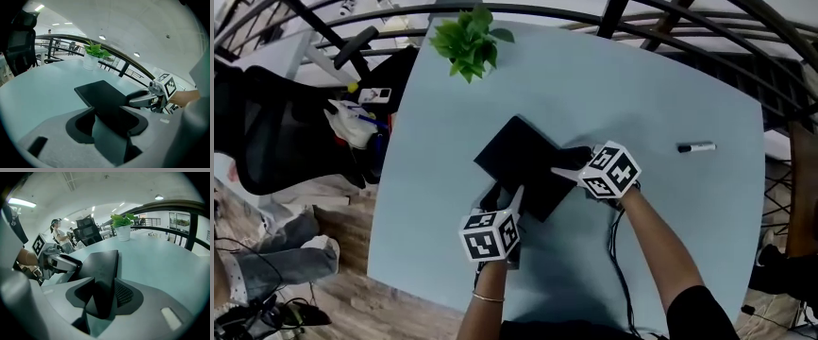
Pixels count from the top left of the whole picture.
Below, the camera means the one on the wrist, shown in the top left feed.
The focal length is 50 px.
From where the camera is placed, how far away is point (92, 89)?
0.445 feet

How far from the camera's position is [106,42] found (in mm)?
4676

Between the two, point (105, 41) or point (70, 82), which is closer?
point (70, 82)

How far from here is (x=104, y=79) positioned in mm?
309

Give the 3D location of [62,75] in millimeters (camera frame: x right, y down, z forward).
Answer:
(-180, -31, 164)

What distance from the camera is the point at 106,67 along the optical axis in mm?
7067

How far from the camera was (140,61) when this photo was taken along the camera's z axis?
4.12 metres

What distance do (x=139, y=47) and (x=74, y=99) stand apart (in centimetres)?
544.9

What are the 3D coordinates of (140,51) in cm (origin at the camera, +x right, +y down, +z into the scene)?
(337.5, -306.8, 387.8)

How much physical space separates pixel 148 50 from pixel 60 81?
536.8 cm

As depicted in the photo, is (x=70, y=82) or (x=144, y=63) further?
(x=144, y=63)

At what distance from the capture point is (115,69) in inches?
27.87

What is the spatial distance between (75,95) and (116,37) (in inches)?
224.00

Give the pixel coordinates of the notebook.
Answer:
[101,95]

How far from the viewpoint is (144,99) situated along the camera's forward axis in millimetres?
135

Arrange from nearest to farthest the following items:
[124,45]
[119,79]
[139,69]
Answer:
[119,79]
[139,69]
[124,45]

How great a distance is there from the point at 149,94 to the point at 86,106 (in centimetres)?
21.0

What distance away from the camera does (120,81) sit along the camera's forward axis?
0.43 metres
